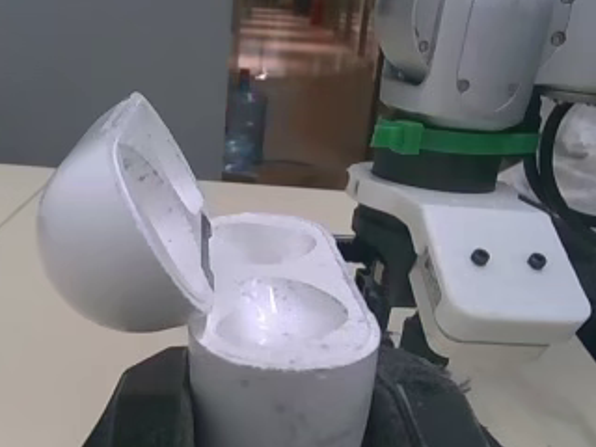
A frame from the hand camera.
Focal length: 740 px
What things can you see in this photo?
There is an open white earbud case, part of a robot arm, a pale tabletop, a grey partition and a large water bottle in the background.
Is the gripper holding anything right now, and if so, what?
Yes, its dark fingers are holding a white earbud case with its lid open.
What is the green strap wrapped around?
around the robot arm
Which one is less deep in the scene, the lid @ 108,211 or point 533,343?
the lid @ 108,211
